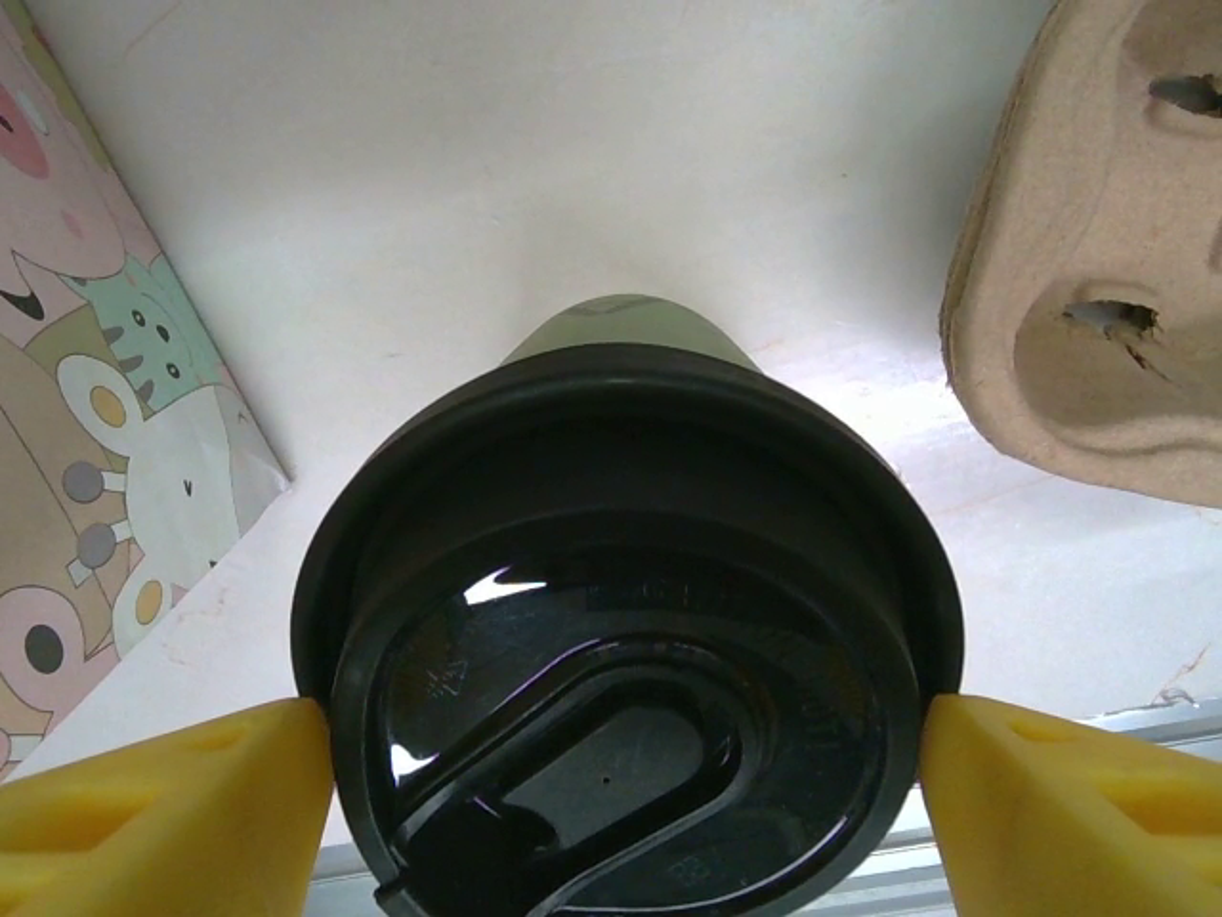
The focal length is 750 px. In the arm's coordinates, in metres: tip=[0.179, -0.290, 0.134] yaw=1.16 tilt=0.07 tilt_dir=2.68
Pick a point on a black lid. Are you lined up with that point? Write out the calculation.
Black lid: pixel (631, 652)
Where the gripper would land: (624, 737)
Gap right in the picture ~ 0.001 m
Gap up in the picture ~ 0.019 m
Picture right, in the arm's axes = (cos(yaw), sin(yaw)) = (cos(1.16), sin(1.16)) = (0.399, 0.917)
Picture up, in the arm's axes = (-sin(yaw), cos(yaw)) = (-0.917, 0.399)
Move = gap right * picture right + gap up * picture up = 0.001 * (0.399, 0.917) + 0.019 * (-0.917, 0.399) = (-0.017, 0.008) m
New position = tip + move = (0.179, -0.290) + (-0.017, 0.008) = (0.162, -0.282) m
Distance to move = sqrt((-0.017)**2 + 0.008**2) = 0.019 m
Lined up (within 0.02 m)? 0.019 < 0.02, so yes
